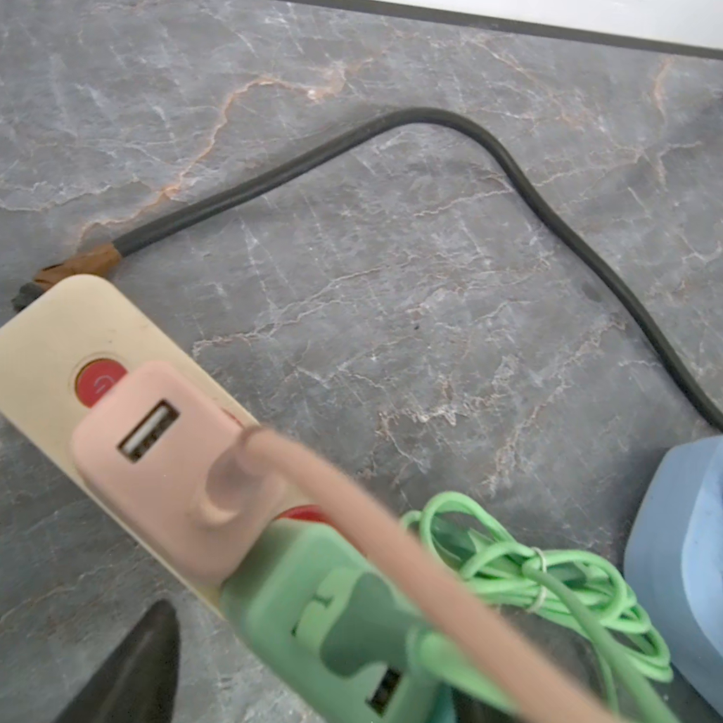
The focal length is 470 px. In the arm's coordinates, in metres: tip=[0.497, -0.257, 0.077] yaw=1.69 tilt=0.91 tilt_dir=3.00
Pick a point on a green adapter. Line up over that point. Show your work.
Green adapter: pixel (378, 700)
Where the gripper would land: (314, 617)
Error right in the image ≈ 0.012 m
Error up in the image ≈ -0.012 m
Image right, in the arm's axes = (cos(yaw), sin(yaw)) = (cos(1.69), sin(1.69)) = (-0.119, 0.993)
Image up, in the arm's axes = (-sin(yaw), cos(yaw)) = (-0.993, -0.119)
Move = error right × image right + error up × image up = 0.012 × (-0.119, 0.993) + (-0.012) × (-0.993, -0.119) = (0.010, 0.013) m
Target = tip + move = (0.497, -0.257) + (0.010, 0.013) = (0.507, -0.244) m
Length of the move = √(0.010² + 0.013²) = 0.016 m
Already lined up (within 0.02 m)? 0.016 < 0.02, so yes
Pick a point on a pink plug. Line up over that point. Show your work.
Pink plug: pixel (152, 437)
Where the gripper would land: (314, 617)
Error right in the image ≈ -0.035 m
Error up in the image ≈ 0.031 m
Image right, in the arm's axes = (cos(yaw), sin(yaw)) = (cos(1.69), sin(1.69)) = (-0.119, 0.993)
Image up, in the arm's axes = (-sin(yaw), cos(yaw)) = (-0.993, -0.119)
Move = error right × image right + error up × image up = -0.035 × (-0.119, 0.993) + 0.031 × (-0.993, -0.119) = (-0.027, -0.038) m
Target = tip + move = (0.497, -0.257) + (-0.027, -0.038) = (0.470, -0.295) m
Length of the move = √((-0.027)² + (-0.038)²) = 0.047 m
Already lined up (within 0.02 m)? 0.047 ≥ 0.02, so no
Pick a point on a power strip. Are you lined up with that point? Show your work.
Power strip: pixel (715, 595)
Where the gripper would land: (314, 617)
Error right in the image ≈ 0.174 m
Error up in the image ≈ -0.003 m
Image right, in the arm's axes = (cos(yaw), sin(yaw)) = (cos(1.69), sin(1.69)) = (-0.119, 0.993)
Image up, in the arm's axes = (-sin(yaw), cos(yaw)) = (-0.993, -0.119)
Move = error right × image right + error up × image up = 0.174 × (-0.119, 0.993) + (-0.003) × (-0.993, -0.119) = (-0.018, 0.173) m
Target = tip + move = (0.497, -0.257) + (-0.018, 0.173) = (0.479, -0.084) m
Length of the move = √((-0.018)² + 0.173²) = 0.174 m
Lined up (within 0.02 m)? 0.174 ≥ 0.02, so no
